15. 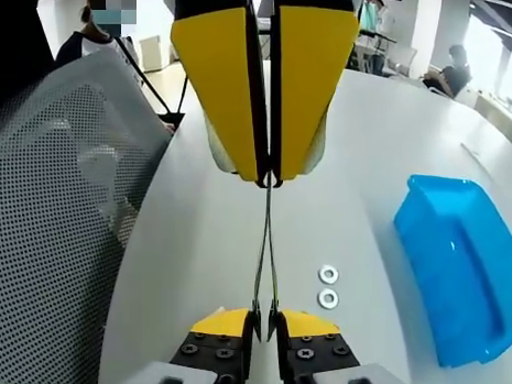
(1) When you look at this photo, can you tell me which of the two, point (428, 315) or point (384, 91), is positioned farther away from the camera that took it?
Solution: point (384, 91)
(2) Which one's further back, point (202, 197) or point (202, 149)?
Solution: point (202, 149)
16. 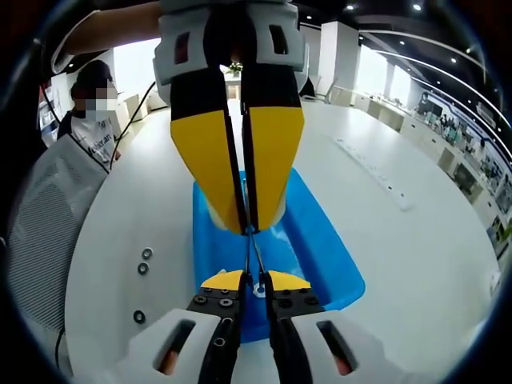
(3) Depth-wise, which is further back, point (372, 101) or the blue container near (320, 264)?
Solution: point (372, 101)
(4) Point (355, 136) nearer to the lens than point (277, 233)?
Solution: no
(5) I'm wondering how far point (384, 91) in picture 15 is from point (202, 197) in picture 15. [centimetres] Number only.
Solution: 58.8
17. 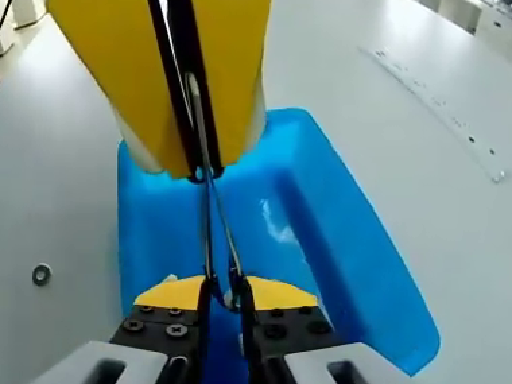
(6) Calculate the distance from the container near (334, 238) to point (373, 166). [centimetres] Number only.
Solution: 9.5
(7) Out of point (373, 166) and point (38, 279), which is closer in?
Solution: point (38, 279)
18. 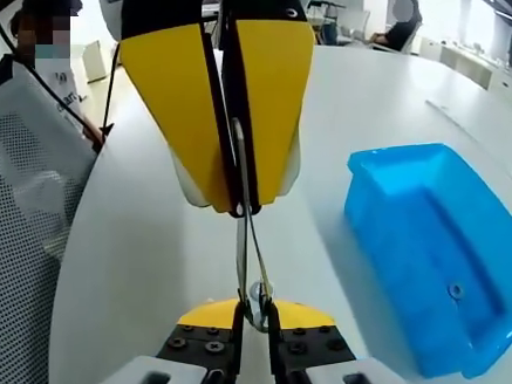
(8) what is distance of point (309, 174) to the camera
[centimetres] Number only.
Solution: 23.2
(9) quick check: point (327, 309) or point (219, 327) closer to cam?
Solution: point (219, 327)
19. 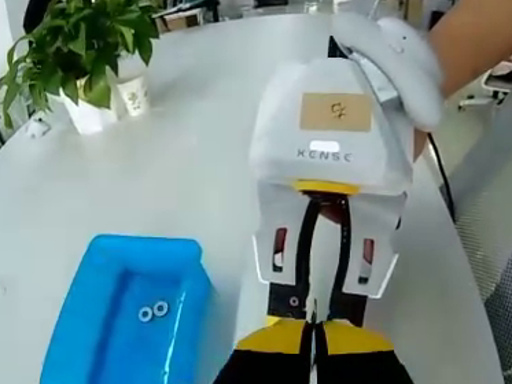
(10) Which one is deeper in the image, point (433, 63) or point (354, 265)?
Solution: point (354, 265)
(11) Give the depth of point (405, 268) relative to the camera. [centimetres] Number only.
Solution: 23.1
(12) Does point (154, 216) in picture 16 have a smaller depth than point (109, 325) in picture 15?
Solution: no
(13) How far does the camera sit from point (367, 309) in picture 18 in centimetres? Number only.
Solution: 13.7
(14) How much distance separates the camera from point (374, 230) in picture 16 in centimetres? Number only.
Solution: 19.7
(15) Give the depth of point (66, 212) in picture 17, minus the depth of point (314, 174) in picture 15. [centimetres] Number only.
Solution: -7.2
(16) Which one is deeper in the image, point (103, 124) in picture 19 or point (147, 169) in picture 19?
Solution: point (103, 124) in picture 19
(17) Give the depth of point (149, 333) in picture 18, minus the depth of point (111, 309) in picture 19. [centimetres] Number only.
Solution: -11.7
